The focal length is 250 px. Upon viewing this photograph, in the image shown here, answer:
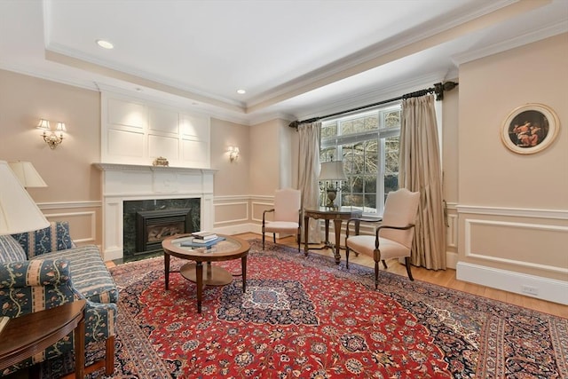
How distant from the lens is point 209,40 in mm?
2979

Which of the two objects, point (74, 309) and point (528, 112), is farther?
point (528, 112)

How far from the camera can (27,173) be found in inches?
109

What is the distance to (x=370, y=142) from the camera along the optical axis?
14.0 feet

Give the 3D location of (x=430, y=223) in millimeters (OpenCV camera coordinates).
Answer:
(1978, 454, 3338)

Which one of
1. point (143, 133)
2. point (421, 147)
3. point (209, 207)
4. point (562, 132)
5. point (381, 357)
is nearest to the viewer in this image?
point (381, 357)

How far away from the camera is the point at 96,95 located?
379cm

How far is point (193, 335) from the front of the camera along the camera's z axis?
1843 mm

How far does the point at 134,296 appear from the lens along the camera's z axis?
2.46m

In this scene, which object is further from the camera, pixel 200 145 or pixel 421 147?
pixel 200 145

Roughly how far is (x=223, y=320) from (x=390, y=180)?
3230 mm

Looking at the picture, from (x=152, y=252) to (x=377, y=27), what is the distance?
4.56 meters

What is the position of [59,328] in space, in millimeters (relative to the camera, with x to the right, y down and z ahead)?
(-946, 588, 1046)

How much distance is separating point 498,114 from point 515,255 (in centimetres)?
152

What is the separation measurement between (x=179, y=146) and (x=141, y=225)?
61.9 inches

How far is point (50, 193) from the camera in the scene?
135 inches

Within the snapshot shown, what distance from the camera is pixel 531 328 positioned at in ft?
6.33

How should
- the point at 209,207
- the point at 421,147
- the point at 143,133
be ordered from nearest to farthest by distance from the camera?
1. the point at 421,147
2. the point at 143,133
3. the point at 209,207

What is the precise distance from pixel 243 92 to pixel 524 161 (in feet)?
13.5

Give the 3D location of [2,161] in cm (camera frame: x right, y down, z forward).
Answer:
(-101, -10, 89)

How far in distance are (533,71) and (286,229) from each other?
3.45 metres

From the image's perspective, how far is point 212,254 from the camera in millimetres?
2238

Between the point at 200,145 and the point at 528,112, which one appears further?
the point at 200,145
